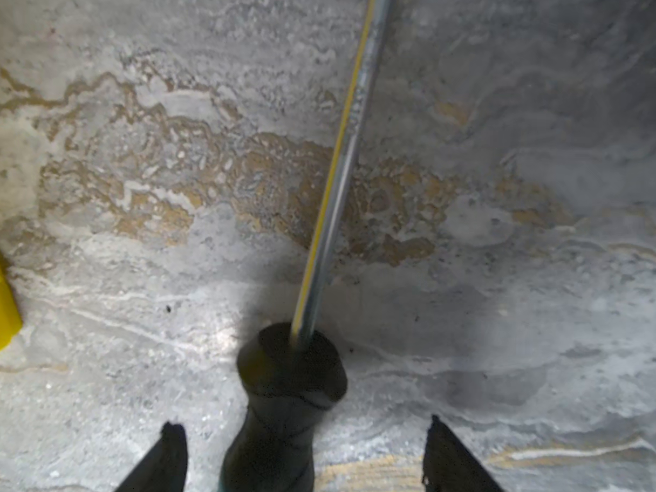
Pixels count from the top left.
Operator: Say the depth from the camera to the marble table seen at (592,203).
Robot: The marble table seen at (592,203) sits about 9.3 centimetres away.
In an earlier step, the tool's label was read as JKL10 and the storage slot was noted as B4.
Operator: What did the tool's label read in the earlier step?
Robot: The tool's label read JKL10.
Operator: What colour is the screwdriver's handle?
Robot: Black
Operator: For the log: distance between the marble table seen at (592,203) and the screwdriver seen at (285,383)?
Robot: Around 8.7 centimetres, point to point.
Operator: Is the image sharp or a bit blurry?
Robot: A bit blurry
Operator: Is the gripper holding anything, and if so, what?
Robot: No, nothing
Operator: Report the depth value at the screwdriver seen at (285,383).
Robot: Maybe 9.2 centimetres.
